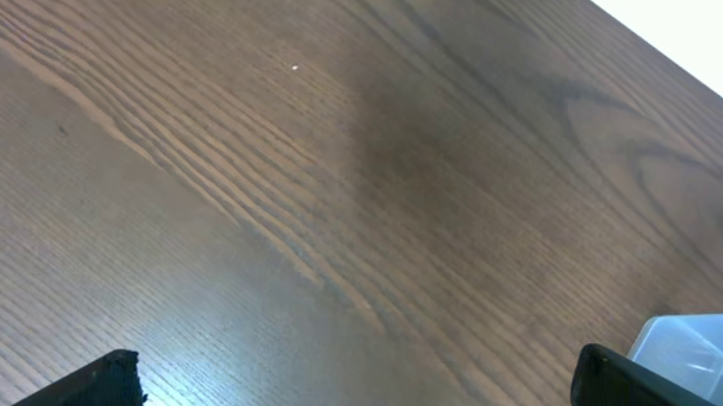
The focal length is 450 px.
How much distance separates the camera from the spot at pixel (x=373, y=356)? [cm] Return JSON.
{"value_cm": 34.2}

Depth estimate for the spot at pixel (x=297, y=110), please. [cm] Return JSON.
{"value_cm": 36.7}

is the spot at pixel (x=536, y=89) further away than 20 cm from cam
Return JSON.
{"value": true}

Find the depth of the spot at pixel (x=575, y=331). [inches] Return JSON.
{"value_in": 14.5}

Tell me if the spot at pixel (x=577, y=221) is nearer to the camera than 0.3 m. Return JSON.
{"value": false}

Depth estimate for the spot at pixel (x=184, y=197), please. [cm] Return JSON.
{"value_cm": 34.2}

